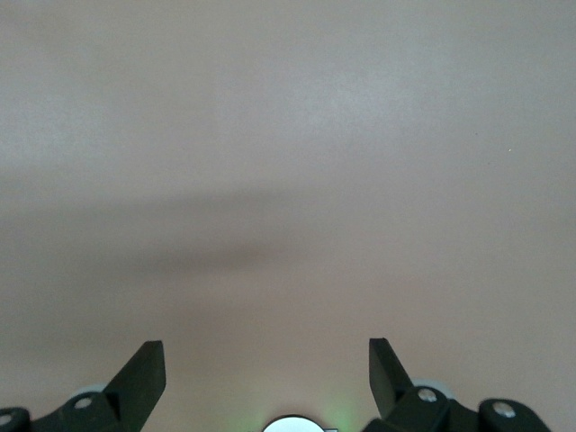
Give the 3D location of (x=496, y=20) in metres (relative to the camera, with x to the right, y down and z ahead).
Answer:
(0.331, -0.317, 0.555)

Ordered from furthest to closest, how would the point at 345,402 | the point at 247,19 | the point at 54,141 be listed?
1. the point at 345,402
2. the point at 54,141
3. the point at 247,19

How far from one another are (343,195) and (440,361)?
0.390 m

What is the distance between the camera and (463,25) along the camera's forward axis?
0.557 m

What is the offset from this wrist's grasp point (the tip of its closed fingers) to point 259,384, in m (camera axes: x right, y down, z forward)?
(-0.052, 0.282, 0.545)

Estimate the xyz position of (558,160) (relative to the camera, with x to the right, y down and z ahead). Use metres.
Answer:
(0.466, -0.099, 0.599)

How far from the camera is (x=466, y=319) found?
2.191 ft

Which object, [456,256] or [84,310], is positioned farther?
[84,310]

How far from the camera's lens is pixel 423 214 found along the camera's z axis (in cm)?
62.6

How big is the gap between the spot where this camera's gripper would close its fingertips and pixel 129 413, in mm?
64

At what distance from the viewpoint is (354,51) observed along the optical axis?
570mm

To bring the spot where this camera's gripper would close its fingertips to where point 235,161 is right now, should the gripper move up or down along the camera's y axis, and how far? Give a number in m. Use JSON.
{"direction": "up", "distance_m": 0.158}

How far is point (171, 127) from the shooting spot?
0.603 meters

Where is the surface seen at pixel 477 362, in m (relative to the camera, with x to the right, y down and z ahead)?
(0.372, 0.288, 0.687)

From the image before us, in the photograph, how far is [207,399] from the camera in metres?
0.719

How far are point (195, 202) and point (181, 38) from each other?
27.5 centimetres

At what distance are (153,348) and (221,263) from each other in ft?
1.690

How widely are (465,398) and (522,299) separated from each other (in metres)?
0.235

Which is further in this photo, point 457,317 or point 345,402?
point 345,402

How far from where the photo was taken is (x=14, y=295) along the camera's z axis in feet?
2.223

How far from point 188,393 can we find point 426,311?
509 millimetres

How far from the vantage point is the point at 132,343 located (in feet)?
2.281

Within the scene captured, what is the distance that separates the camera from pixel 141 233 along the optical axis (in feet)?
2.119

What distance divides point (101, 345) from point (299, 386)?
41.0 cm

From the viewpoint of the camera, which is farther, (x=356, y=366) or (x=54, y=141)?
(x=356, y=366)

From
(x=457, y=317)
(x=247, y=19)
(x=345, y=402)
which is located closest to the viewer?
(x=247, y=19)

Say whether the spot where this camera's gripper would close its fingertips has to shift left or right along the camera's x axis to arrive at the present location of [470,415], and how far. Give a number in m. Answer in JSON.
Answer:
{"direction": "right", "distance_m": 0.064}
